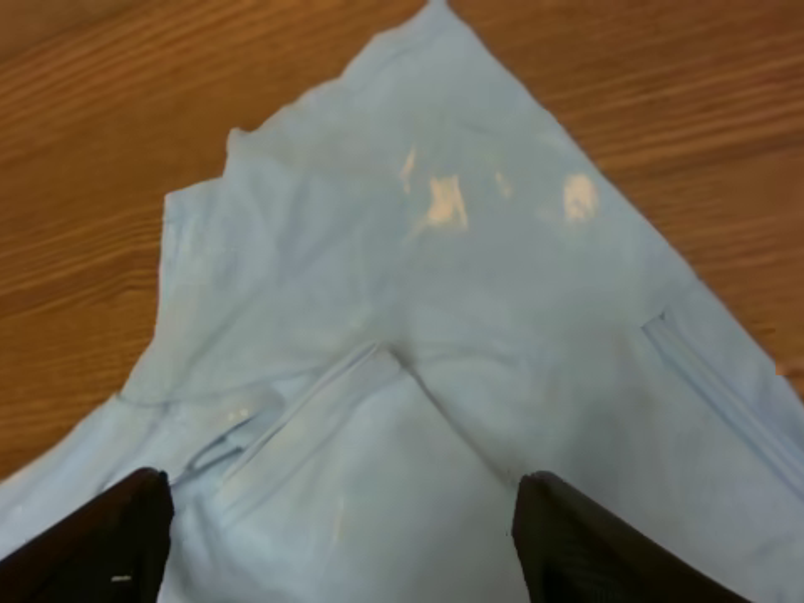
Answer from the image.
Which way, and how far, should the hand shift sideways to be centered on the cloth at (x=429, y=369)? [millimeters] Answer in JSON. Positive means right.
=> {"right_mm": 33}
How far away along the pointing direction is the cloth at (x=429, y=369) from the gripper fingertips? [millimeters] Answer in JSON.
=> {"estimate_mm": 109}
